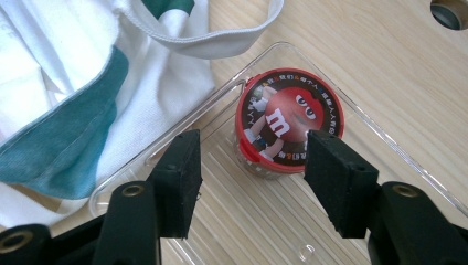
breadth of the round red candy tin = 6 cm
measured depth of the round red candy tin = 14 cm
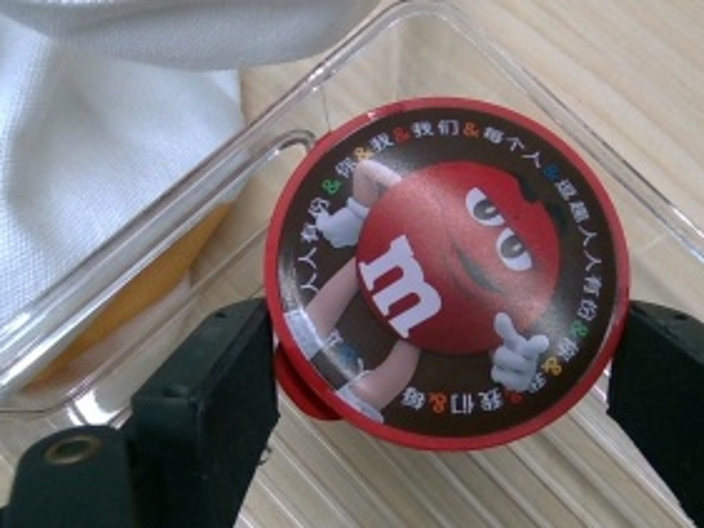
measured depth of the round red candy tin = 8 cm
